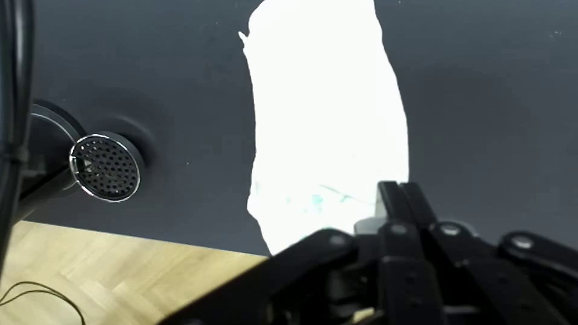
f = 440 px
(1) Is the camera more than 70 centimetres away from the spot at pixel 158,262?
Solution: yep
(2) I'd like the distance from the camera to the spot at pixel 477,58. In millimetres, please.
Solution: about 460 millimetres
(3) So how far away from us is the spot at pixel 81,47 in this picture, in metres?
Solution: about 0.533 metres
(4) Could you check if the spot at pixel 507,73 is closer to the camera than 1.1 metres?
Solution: yep
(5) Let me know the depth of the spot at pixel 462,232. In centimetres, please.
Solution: about 12.4 centimetres
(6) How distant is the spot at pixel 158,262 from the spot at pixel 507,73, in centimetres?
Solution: about 151.3 centimetres
